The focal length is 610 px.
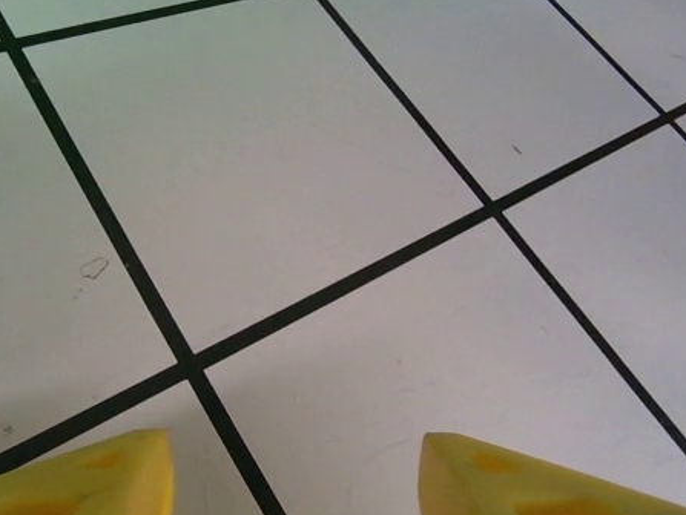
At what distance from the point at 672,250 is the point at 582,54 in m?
0.085

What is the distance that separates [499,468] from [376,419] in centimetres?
5.9

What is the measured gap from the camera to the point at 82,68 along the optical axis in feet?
0.510

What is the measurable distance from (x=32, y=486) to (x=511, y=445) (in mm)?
109

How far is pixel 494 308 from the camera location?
164mm

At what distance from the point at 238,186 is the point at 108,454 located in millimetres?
87

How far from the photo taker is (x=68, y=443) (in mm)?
113

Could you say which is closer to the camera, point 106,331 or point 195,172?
point 106,331

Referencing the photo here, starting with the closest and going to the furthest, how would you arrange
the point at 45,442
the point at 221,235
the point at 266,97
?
the point at 45,442
the point at 221,235
the point at 266,97

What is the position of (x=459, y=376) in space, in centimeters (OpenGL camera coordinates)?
(2.8, -2.9, -15.0)

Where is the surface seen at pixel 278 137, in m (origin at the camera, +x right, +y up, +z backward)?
(-0.018, 0.033, -0.167)

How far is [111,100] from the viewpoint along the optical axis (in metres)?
0.154

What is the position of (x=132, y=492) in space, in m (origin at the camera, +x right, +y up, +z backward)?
(-0.025, -0.028, -0.072)

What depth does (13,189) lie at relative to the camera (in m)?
0.133

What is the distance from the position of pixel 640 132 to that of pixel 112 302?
0.191 m

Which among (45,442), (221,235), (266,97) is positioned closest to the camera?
(45,442)

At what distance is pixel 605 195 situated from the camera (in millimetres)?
201

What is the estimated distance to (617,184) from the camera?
0.674 ft

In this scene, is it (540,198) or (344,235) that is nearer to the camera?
(344,235)

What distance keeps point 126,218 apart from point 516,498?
0.104m

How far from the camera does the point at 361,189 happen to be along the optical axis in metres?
0.168

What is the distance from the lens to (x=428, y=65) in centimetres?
20.4

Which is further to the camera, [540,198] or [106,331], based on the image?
[540,198]
